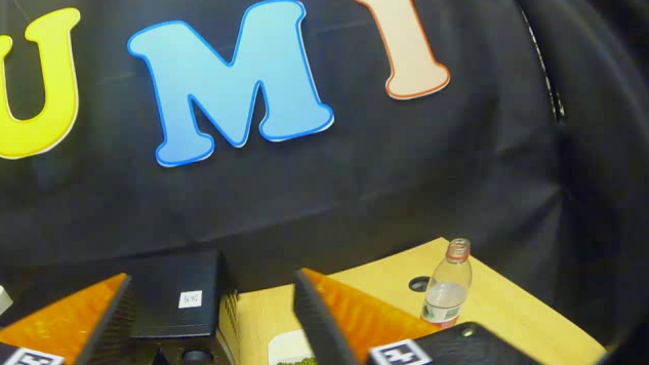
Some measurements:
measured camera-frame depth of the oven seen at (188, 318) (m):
0.333
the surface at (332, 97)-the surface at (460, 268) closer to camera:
surface at (460, 268)
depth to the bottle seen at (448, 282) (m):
0.391
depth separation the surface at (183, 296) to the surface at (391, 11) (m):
0.185
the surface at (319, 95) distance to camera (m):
0.566
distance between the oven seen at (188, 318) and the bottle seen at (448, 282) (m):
0.322
